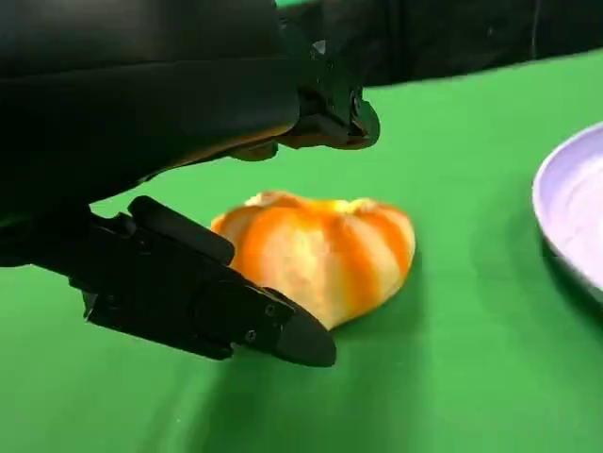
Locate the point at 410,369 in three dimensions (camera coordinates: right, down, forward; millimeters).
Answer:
(40, 55, 144)

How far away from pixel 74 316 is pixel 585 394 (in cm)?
25.6

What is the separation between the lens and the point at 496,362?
138mm

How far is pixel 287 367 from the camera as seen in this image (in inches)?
6.26

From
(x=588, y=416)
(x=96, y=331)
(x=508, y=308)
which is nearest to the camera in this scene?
(x=588, y=416)

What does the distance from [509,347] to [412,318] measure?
3.9 cm

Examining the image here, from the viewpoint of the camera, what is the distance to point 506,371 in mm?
134

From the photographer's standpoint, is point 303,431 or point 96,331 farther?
point 96,331

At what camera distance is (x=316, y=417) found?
0.452 ft

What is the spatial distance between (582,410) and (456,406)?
0.04 metres

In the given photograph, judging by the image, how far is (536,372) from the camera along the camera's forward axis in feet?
0.43

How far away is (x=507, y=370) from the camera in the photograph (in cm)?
13.4

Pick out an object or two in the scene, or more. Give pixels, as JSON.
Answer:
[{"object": "bun", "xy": [319, 252]}]

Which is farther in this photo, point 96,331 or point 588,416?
point 96,331

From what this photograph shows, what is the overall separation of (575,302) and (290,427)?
125mm

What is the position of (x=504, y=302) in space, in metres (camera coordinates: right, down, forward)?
(0.085, 0.032, 0.159)

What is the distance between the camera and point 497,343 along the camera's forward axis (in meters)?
0.14

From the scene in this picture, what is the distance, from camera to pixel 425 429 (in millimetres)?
125
